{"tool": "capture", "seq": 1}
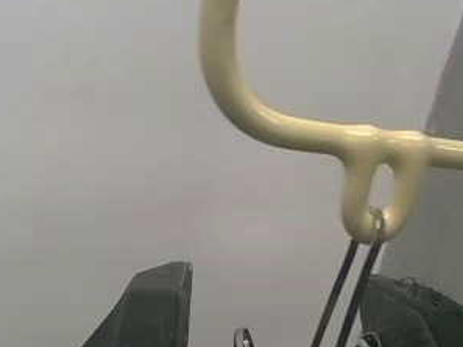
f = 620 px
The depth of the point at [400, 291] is eighty-nine millimetres.
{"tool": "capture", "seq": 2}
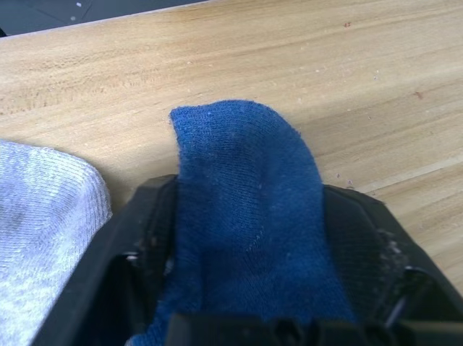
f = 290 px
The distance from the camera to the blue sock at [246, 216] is ninety-seven millimetres.
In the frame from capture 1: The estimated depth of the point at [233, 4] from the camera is one hundred two millimetres.
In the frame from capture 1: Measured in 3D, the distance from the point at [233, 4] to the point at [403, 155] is thirty-seven millimetres.
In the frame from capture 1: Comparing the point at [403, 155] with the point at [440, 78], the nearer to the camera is the point at [403, 155].
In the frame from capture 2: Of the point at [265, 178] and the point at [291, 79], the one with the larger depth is the point at [291, 79].
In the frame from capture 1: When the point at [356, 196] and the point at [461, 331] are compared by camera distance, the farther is the point at [356, 196].
